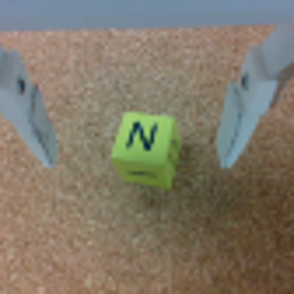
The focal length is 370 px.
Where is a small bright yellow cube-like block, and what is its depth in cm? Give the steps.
Location: (145, 148)
Edge pixels: (140, 183), (153, 118)
Apparent size = √((153 - 140)² + (183 - 118)²) = 66 px
Actual size ≈ 4.4 cm
Depth = focal length × actual size / apparent size = 370 × 4.4 / 66 = 24.7 cm
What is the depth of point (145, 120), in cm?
23.7
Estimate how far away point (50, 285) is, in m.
0.229
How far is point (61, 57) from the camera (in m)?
0.330
